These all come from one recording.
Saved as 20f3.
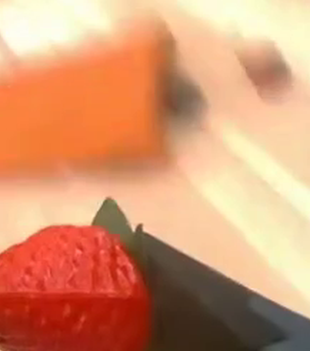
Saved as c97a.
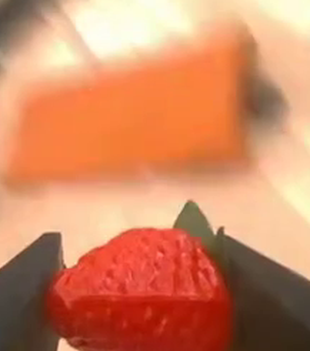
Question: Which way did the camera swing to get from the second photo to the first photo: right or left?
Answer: Right

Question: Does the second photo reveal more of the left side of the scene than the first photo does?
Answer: Yes

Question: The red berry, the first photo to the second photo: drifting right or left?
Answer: Right

